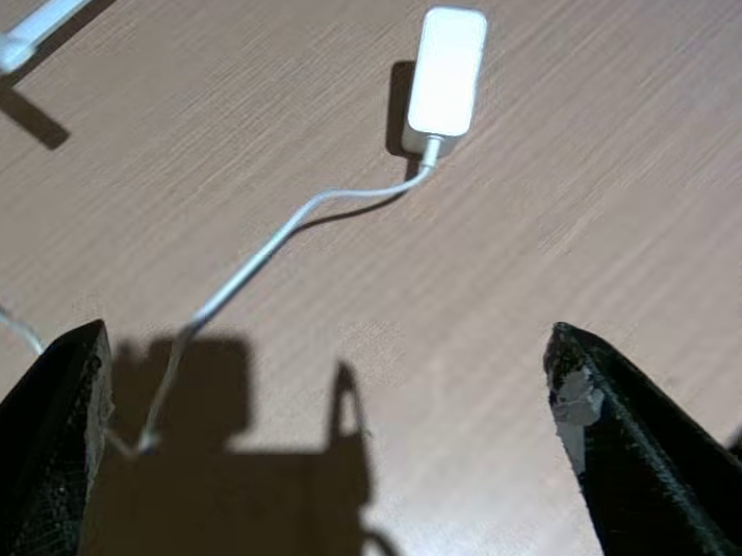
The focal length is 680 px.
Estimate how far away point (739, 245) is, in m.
0.314
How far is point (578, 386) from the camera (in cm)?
10.8
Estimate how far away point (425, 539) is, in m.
0.288
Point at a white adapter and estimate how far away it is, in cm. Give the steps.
Position in the image: (440, 111)
Edge pixels: (413, 76), (476, 87)
Size in pixels = √((476 − 413)² + (87 − 76)²) = 64 px
Physical size ≈ 2.9 cm
Distance = focal length × physical size / size in pixels = 680 × 2.9 / 64 = 30.8 cm
